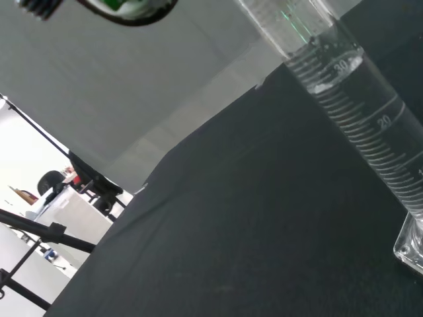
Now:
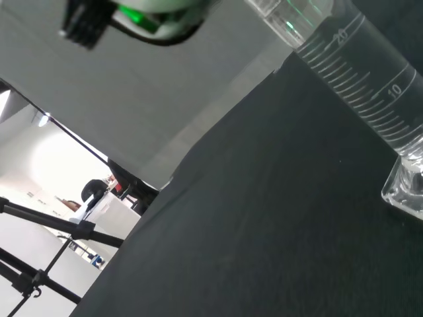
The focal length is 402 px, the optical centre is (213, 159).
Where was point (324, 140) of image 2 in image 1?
[321, 176]
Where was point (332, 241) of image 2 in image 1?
[342, 288]
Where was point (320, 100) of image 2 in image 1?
[312, 131]
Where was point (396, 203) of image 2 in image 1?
[409, 261]
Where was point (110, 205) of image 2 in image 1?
[70, 200]
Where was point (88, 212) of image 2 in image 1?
[46, 206]
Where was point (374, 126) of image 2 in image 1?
[399, 195]
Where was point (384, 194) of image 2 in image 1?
[396, 251]
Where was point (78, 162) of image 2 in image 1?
[35, 151]
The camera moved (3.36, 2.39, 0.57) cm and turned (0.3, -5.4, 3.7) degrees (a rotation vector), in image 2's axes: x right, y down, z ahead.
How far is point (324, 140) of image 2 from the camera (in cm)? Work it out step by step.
Same point in image 1: (321, 176)
Lens distortion: small
Without the rotation = (321, 176) rotated by (-0.3, 5.4, -3.7) degrees = (364, 170)
Disparity in x = 364 - 324 = 40 px
Pixels from centre = 364 - 213 = 151 px
Depth = (focal length * move right - pixels from centre * move ahead) / disparity = (402 * 3.36 - 151 * 0.57) / 40 = (1350.72 - 86.07) / 40 = 1264.65 / 40 = 31.6 cm
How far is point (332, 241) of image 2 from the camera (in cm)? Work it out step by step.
Same point in image 1: (342, 288)
Lens distortion: small
Without the rotation = (342, 288) rotated by (-0.3, 5.4, -3.7) degrees = (394, 285)
Disparity in x = 394 - 332 = 62 px
Pixels from centre = 394 - 213 = 181 px
Depth = (focal length * move right - pixels from centre * move ahead) / disparity = (402 * 3.36 - 181 * 0.57) / 62 = (1350.72 - 103.17) / 62 = 1247.55 / 62 = 20.1 cm
